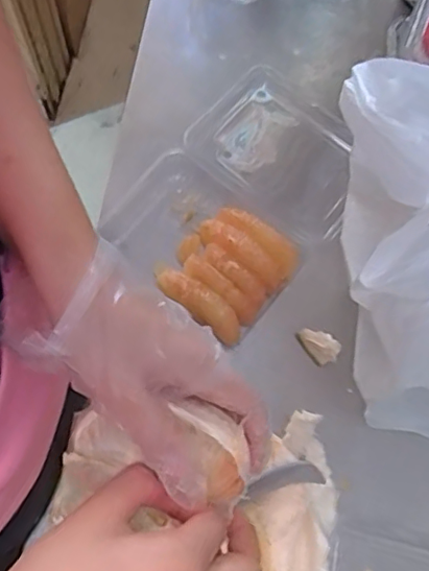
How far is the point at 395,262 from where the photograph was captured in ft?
1.059

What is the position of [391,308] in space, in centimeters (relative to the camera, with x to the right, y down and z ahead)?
(10.3, 1.2, 35.1)

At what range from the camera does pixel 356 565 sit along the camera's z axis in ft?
1.616

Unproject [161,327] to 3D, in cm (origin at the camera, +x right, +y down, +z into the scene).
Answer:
(-2.9, 2.1, 30.1)

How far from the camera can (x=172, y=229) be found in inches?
21.86

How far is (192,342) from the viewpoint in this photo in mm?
311

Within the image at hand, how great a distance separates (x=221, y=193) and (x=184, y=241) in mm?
57

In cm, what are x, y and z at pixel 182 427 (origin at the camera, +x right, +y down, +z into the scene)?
(-1.9, 7.4, 31.2)

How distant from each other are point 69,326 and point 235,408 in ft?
0.333

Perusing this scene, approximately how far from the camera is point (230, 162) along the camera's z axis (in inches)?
22.16

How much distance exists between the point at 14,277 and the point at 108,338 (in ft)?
0.300

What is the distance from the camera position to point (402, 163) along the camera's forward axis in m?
0.314

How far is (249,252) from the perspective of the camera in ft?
1.682

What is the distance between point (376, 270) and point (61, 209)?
17.7 cm

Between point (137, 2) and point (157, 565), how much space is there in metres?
1.545

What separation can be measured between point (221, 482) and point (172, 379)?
0.062m

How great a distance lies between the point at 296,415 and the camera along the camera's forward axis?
51.1 cm

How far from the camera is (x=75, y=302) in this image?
29.3 cm
